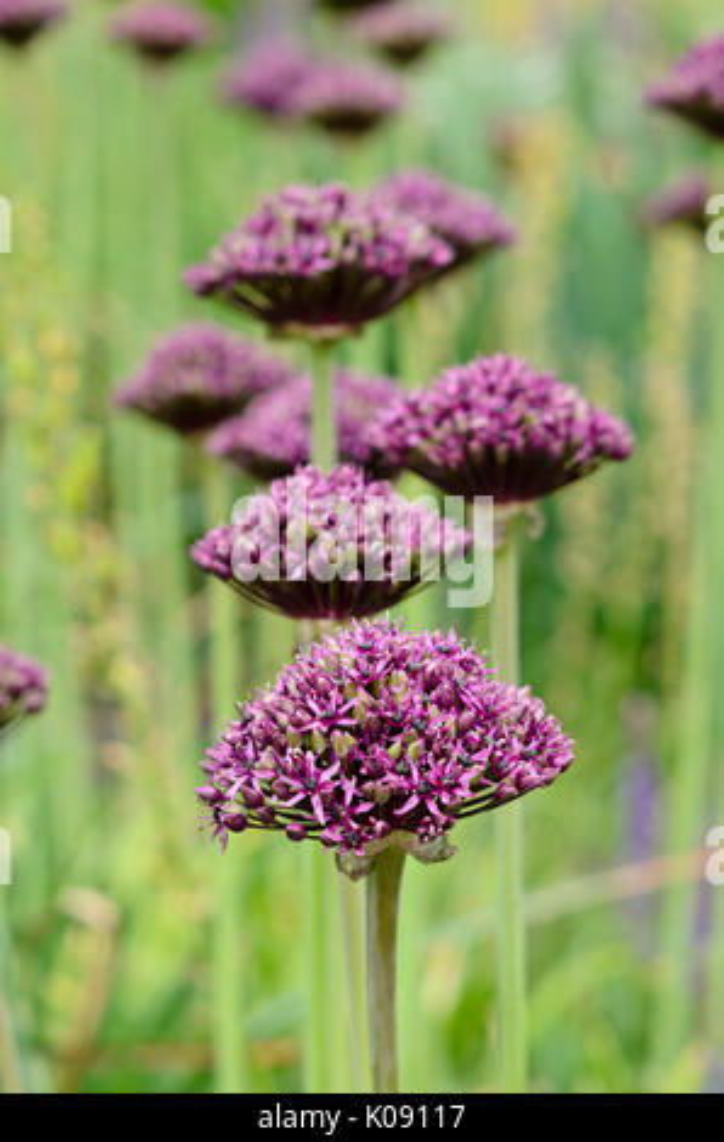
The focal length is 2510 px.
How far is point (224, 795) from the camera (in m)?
0.469
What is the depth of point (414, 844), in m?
0.470
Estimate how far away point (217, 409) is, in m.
0.724
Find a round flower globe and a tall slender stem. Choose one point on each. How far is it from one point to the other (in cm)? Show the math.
Round flower globe: at (382, 744), depth ≈ 46.8 cm
Tall slender stem: at (508, 839), depth ≈ 55.6 cm
Gap across the image ≈ 3.9 cm
Depth gap = 55.6 - 46.8 = 8.8 cm
Total distance = sqrt(gap across the image^2 + depth gap^2) = sqrt(3.9^2 + 8.8^2) = 9.6 cm
